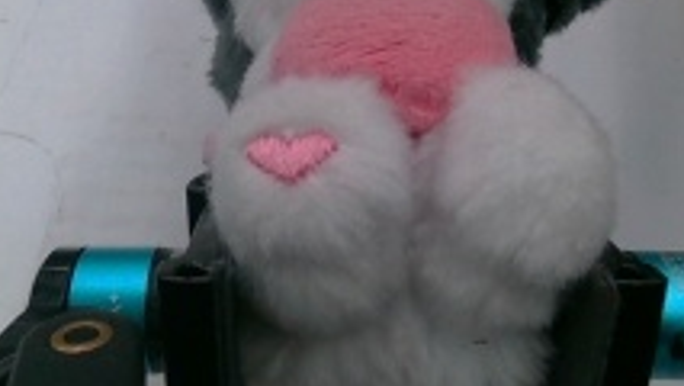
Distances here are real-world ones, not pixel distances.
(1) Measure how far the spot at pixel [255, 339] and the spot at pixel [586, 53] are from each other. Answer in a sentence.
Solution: A string stretched from the spot at pixel [255, 339] to the spot at pixel [586, 53] would measure 10 inches.
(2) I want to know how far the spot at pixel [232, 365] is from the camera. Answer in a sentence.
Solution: The spot at pixel [232, 365] is at a depth of 3 inches.
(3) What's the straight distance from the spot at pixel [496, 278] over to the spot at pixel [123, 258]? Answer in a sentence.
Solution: The distance of the spot at pixel [496, 278] from the spot at pixel [123, 258] is about 2 inches.
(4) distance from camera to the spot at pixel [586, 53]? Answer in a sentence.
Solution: From the viewpoint of this photo, the spot at pixel [586, 53] is 12 inches away.
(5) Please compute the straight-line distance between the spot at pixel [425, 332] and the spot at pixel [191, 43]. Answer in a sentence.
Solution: The segment joining the spot at pixel [425, 332] and the spot at pixel [191, 43] has a length of 9 inches.
